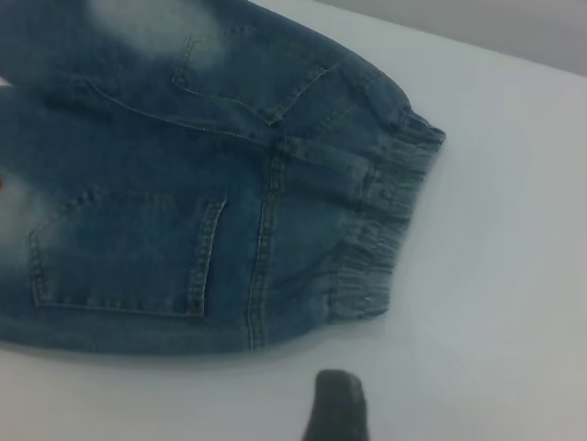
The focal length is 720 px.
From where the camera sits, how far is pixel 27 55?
663 millimetres

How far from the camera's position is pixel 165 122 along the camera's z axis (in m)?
0.615

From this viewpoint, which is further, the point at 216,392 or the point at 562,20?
the point at 562,20

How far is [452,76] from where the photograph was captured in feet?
2.368

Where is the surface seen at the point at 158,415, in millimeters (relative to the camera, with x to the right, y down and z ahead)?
(-91, 132, 486)

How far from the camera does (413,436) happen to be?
489mm

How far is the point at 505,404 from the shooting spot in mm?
508

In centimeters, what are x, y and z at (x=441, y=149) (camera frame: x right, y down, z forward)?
(13.3, -6.3, 65.5)

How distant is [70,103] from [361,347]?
0.323 meters

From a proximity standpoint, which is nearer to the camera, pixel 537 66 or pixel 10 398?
pixel 10 398

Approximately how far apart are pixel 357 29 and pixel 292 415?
43.6 centimetres

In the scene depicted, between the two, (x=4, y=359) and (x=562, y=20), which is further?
(x=562, y=20)

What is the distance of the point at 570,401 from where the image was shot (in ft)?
1.687

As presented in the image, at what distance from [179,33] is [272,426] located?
39.9 centimetres

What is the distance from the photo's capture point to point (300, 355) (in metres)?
0.518

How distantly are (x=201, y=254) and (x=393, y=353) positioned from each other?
0.516 ft

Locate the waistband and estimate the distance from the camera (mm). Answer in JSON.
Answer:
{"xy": [383, 219], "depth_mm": 575}

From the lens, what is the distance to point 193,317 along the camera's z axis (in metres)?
0.506
